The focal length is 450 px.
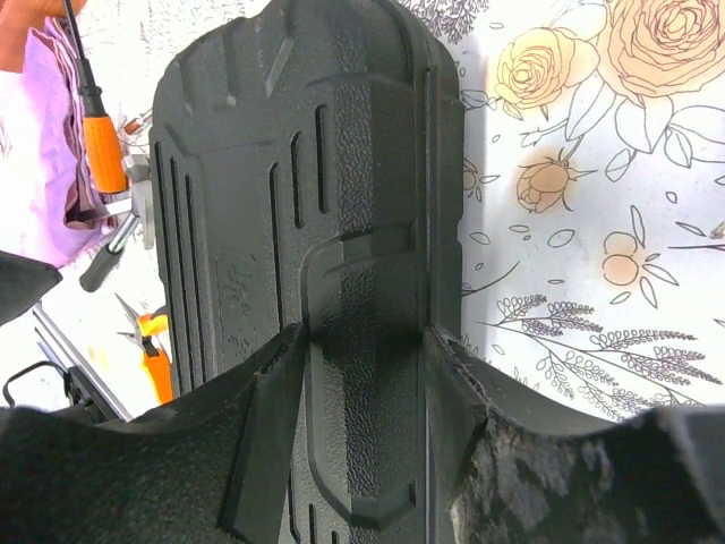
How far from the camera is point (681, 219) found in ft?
0.43

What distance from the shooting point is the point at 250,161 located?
156mm

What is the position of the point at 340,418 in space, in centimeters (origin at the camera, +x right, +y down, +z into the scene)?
(-0.8, 4.6, 14.3)

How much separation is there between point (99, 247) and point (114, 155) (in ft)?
0.45

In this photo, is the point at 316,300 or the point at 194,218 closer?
the point at 316,300

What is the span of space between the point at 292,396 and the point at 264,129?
87 millimetres

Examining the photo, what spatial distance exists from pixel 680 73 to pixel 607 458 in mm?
132

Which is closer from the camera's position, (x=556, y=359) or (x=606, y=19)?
(x=606, y=19)

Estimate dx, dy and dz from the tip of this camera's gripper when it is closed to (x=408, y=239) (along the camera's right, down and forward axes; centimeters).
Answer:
(1.4, -3.0, -0.9)

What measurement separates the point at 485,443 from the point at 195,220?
158 millimetres

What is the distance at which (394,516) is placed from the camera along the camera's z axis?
14.8 centimetres

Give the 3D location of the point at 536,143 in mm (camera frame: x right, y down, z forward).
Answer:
(60, -47, 155)

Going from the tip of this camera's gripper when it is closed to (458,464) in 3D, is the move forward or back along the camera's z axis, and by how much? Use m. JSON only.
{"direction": "back", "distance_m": 0.056}

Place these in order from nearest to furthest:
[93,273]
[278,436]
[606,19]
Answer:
[278,436]
[606,19]
[93,273]

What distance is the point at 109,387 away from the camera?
20.05 inches

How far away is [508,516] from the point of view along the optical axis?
65mm

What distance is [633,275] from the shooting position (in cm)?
14.1

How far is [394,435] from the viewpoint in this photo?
0.14 meters

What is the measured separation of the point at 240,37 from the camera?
151 mm

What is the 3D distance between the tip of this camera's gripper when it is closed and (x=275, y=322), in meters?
0.03

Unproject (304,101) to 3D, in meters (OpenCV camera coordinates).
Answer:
(-0.019, -0.053, 0.134)

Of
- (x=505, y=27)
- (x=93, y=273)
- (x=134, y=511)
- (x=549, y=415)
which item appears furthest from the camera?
(x=93, y=273)

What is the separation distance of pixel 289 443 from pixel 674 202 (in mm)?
132

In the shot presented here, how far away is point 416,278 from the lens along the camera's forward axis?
0.14 m

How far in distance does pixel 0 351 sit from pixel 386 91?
2.776 ft

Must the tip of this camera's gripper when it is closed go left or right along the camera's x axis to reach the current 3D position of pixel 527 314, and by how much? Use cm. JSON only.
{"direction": "right", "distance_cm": 6.1}

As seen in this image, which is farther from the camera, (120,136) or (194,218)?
(120,136)
